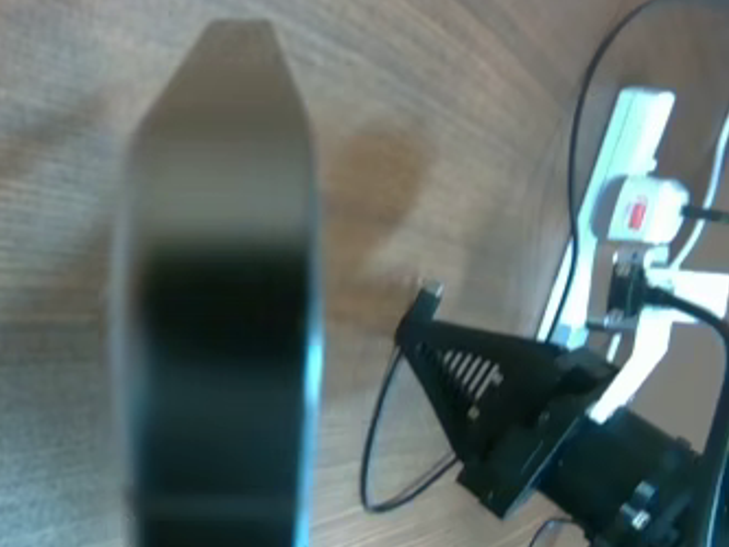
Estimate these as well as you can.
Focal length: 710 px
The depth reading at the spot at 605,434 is 13 inches.
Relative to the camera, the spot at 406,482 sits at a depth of 19 inches.
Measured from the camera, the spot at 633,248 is 22 inches away.
